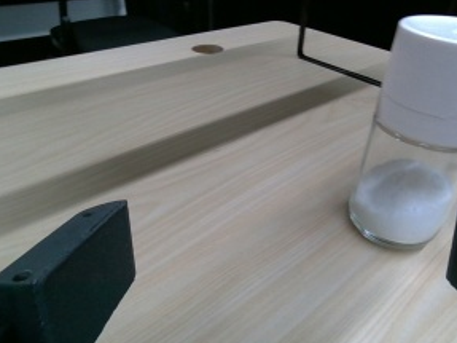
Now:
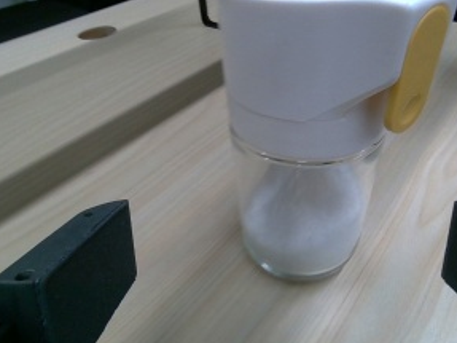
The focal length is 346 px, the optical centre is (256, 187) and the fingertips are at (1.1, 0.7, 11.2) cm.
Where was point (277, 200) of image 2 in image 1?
[393, 177]
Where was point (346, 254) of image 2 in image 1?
[431, 234]
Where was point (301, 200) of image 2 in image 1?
[412, 178]
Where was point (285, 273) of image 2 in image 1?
[382, 239]
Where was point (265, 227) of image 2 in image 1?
[377, 198]
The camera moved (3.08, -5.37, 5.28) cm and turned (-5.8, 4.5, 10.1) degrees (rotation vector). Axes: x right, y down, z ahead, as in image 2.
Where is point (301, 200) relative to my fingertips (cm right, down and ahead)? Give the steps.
Match in image 1: (412, 178)
Lens distortion: small
With the camera's turn undone = (412, 178) rotated by (5.8, -4.5, -10.1) degrees = (375, 119)
Disparity in y = 119 - 200 = -81 px
Pixels from centre = 119 - 187 = -68 px
Depth = (focal length * move down - pixels from centre * move ahead) / disparity = (346 * (-5.37) - (-68) * 5.28) / (-81) = (-1858.02 - (-359.04)) / (-81) = -1498.98 / (-81) = 18.5 cm
Right of the camera = (x - centre x) * depth / focal length = (301 - 256) * 18.5 / 346 = 2.4 cm
Down from the camera = (y - centre y) * depth / focal length = (200 - 187) * 18.5 / 346 = 0.7 cm
Offset = (right, down, depth) - fingertips = (2.4, 0.7, 18.5) - (1.1, 0.7, 11.2) = (1.3, 0.0, 7.3) cm
Between the fingers? no
